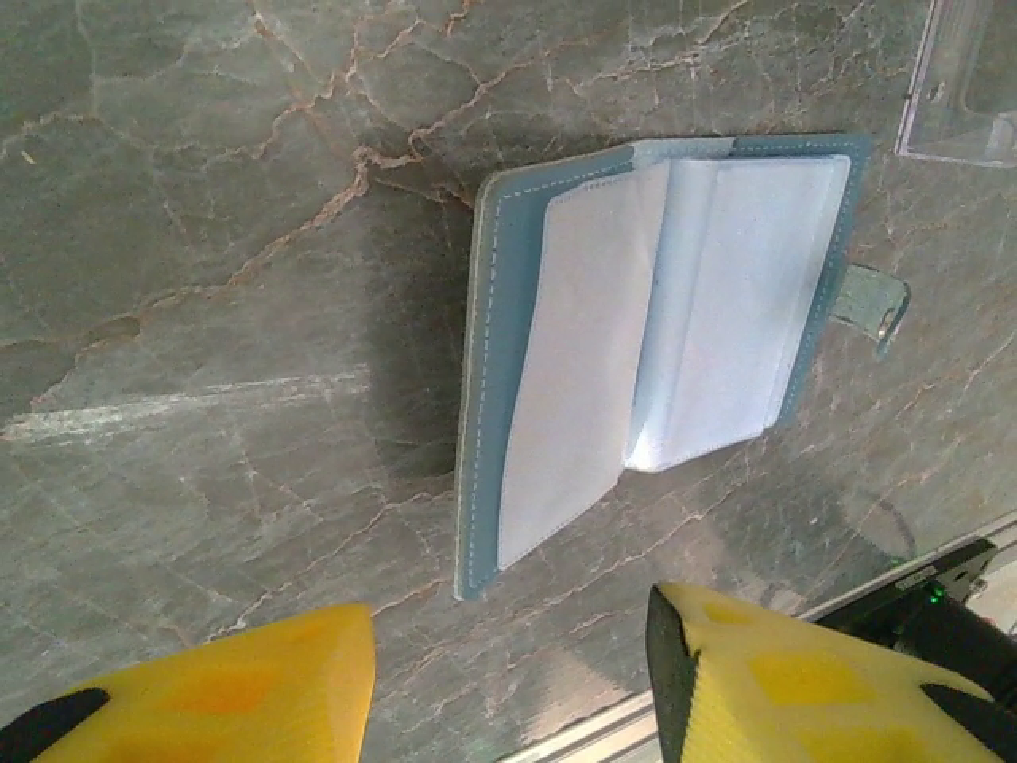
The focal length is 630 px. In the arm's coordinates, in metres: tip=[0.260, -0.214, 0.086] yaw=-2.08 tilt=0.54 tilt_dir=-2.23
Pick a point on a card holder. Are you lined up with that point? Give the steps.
Card holder: pixel (655, 278)
Spot straight below the gripper: (349, 395)
Offset right in the picture ≈ 0.085 m
Offset up in the picture ≈ 0.014 m
Picture right, in the arm's axes = (cos(yaw), sin(yaw)) = (cos(-2.08), sin(-2.08)) = (-0.487, -0.873)
Picture up, in the arm's axes = (-sin(yaw), cos(yaw)) = (0.873, -0.487)
Move = offset right × picture right + offset up × picture up = 0.085 × (-0.487, -0.873) + 0.014 × (0.873, -0.487) = (-0.029, -0.081) m
Goal = tip + move = (0.260, -0.214) + (-0.029, -0.081) = (0.231, -0.295) m
Length of the move = √((-0.029)² + (-0.081)²) = 0.086 m
Lined up (within 0.02 m)? 0.086 ≥ 0.02, so no
